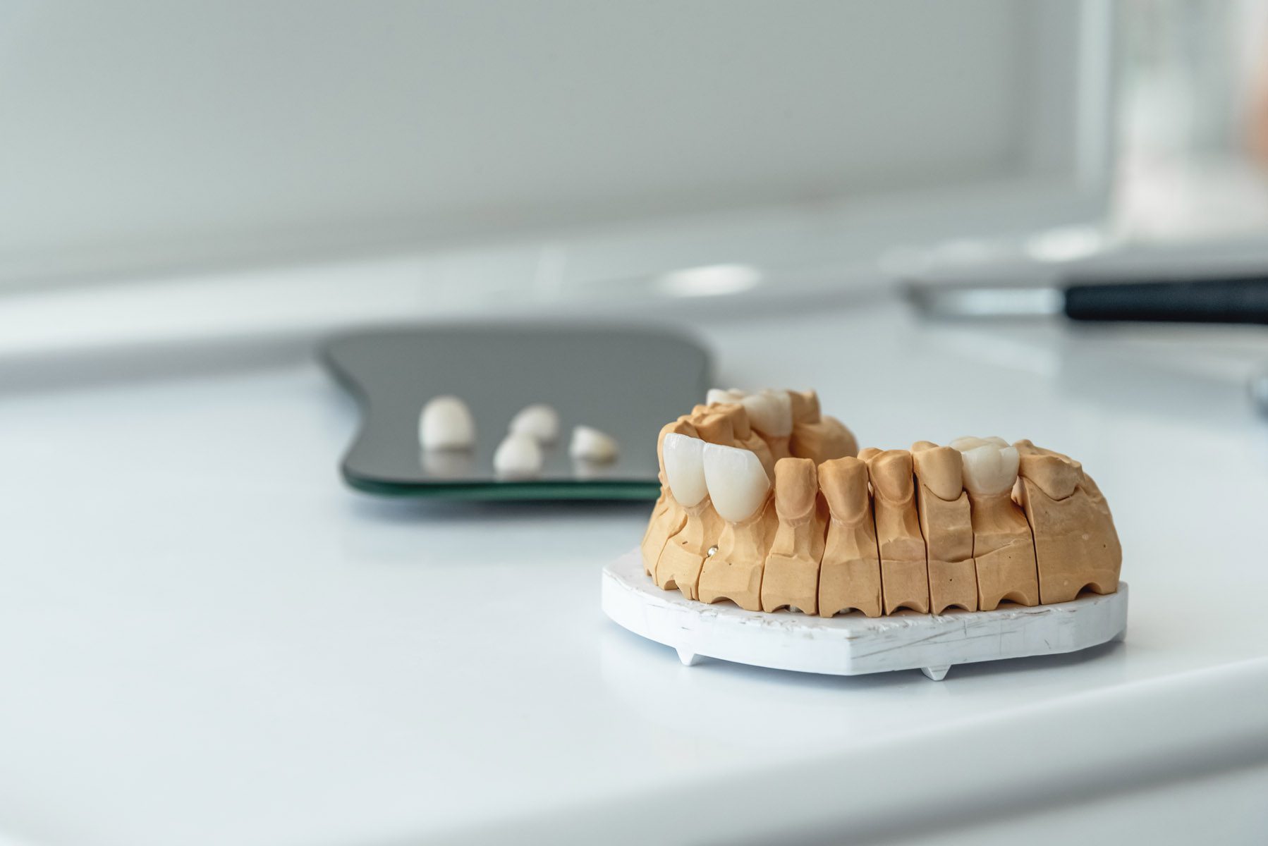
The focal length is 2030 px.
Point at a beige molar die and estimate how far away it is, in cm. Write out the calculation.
Position in the image: (945, 526)
Edges: (934, 444), (956, 606)
Size in the image = sqrt((956 - 934)^2 + (606 - 444)^2) = 163 px
Real size: about 2.1 cm
Depth = focal length * real size / size in the image = 2030 * 2.1 / 163 = 26.2 cm
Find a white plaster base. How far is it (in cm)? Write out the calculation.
Position in the image: (853, 629)
Edges: (606, 610), (1116, 637)
Size in the image = sqrt((1116 - 606)^2 + (637 - 610)^2) = 511 px
Real size: about 6.7 cm
Depth = focal length * real size / size in the image = 2030 * 6.7 / 511 = 26.6 cm
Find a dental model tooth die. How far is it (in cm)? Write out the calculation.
Position in the image: (862, 547)
Edges: (646, 531), (1117, 566)
Size in the image = sqrt((1117 - 646)^2 + (566 - 531)^2) = 472 px
Real size: about 6.2 cm
Depth = focal length * real size / size in the image = 2030 * 6.2 / 472 = 26.7 cm
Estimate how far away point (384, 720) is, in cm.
26.4
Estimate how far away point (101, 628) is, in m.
0.303
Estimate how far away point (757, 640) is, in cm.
26.6
